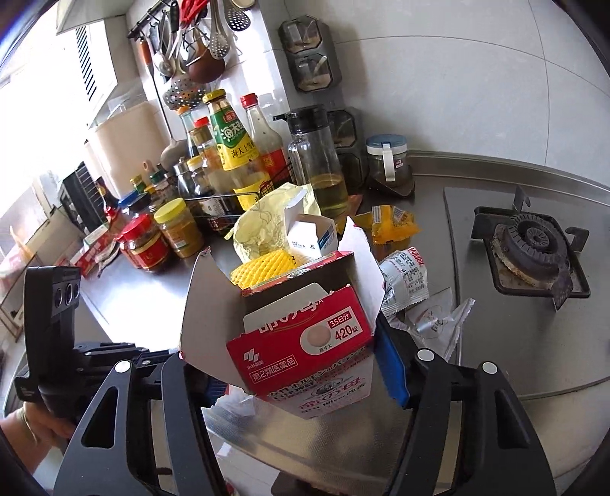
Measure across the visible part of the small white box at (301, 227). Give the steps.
True span ~ 5.4 cm
Endpoints: (286, 233), (328, 218)
Span in the image = sqrt((328 - 286)**2 + (233 - 218)**2) = 45 px
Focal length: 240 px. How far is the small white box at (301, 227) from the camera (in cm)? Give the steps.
Depth = focal length * true span / span in the image = 240 * 5.4 / 45 = 28.8 cm
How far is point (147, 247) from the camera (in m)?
0.400
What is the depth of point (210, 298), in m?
0.089
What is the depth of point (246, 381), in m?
0.082
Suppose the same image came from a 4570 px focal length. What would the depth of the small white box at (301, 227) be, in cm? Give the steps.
Depth = focal length * true span / span in the image = 4570 * 5.4 / 45 = 548.4 cm
